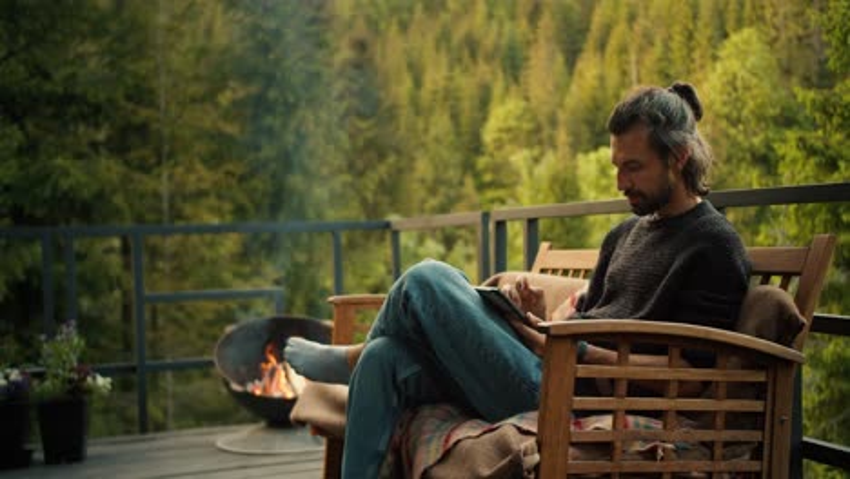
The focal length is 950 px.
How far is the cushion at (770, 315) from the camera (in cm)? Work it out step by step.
Edge pixels: (742, 305), (805, 324)
Actual size ~ 11.4 cm
Size in the image = sqrt((805 - 742)**2 + (324 - 305)**2) = 66 px
Depth = focal length * actual size / size in the image = 950 * 11.4 / 66 = 164.1 cm
